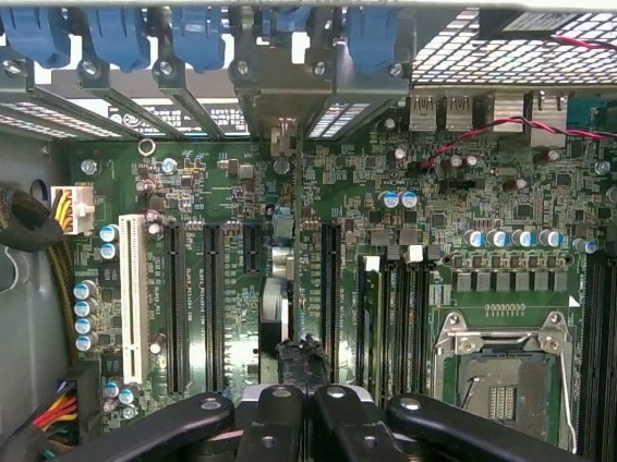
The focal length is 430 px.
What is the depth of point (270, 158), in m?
0.22
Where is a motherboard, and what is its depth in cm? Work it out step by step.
Pixel: (434, 270)
Edges: (75, 257), (585, 278)
Apparent span = √((585 - 75)² + (278 - 257)²) = 510 px
True span ≈ 27.4 cm
Distance from the camera = focal length × true span / apparent span = 430 × 27.4 / 510 = 23.1 cm
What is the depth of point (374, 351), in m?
0.23
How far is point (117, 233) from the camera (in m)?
0.22
